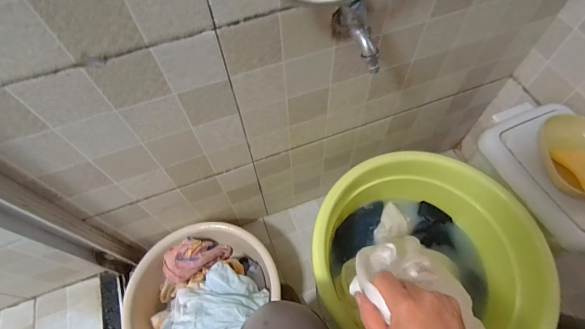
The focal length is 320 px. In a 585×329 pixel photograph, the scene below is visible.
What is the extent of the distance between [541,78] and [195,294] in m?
0.826

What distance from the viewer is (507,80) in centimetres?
72.4

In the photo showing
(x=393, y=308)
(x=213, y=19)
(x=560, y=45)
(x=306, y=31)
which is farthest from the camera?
(x=560, y=45)

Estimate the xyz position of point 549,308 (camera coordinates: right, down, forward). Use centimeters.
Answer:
(37.0, 20.7, 46.0)

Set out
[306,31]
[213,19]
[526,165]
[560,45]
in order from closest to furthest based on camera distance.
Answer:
1. [213,19]
2. [306,31]
3. [526,165]
4. [560,45]

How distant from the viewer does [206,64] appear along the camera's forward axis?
0.393 meters

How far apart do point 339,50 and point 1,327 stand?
36.61 inches

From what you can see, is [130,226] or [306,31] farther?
[130,226]

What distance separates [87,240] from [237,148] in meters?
0.326

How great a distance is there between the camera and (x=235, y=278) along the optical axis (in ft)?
2.211

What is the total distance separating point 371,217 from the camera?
0.663m

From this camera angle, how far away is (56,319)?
2.372ft

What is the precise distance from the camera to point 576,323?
483mm

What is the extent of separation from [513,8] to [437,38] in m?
0.133

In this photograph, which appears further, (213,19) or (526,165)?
(526,165)

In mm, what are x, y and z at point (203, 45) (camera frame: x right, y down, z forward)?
(-103, -138, 370)

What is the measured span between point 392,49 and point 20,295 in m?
0.940

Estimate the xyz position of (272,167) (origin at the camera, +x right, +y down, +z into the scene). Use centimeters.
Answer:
(-4.2, 0.5, 65.6)

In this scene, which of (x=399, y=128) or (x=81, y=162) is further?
(x=399, y=128)

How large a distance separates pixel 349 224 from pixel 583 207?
376 mm

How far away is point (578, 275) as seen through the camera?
0.771 m

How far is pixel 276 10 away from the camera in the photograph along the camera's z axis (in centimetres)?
36.8

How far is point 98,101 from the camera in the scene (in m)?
0.382
